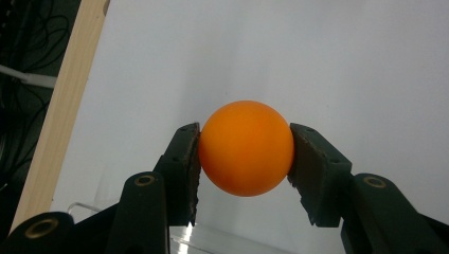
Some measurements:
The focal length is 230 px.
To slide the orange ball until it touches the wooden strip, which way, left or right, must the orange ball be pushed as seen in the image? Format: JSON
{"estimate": "left"}
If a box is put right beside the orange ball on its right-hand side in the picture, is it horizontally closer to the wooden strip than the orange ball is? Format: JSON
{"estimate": "no"}
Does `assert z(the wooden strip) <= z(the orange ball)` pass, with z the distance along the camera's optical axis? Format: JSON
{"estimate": "no"}
